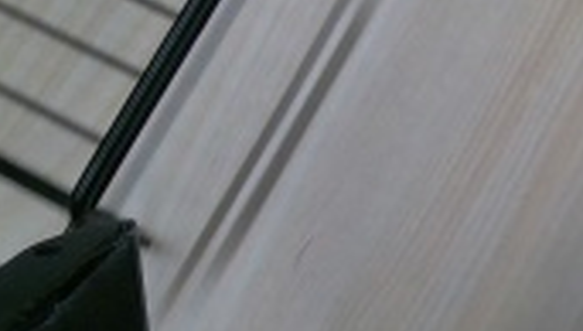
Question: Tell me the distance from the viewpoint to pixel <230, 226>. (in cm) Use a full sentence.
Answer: The depth of pixel <230, 226> is 20.9 centimeters.

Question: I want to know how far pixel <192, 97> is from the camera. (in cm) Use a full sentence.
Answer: The range from the camera to pixel <192, 97> is 22.2 centimeters.

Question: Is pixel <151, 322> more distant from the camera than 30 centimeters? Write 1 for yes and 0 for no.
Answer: 0

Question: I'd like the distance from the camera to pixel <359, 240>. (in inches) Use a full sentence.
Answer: The distance from the camera to pixel <359, 240> is 7.8 inches.

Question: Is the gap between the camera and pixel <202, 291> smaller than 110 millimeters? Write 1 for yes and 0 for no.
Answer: 0

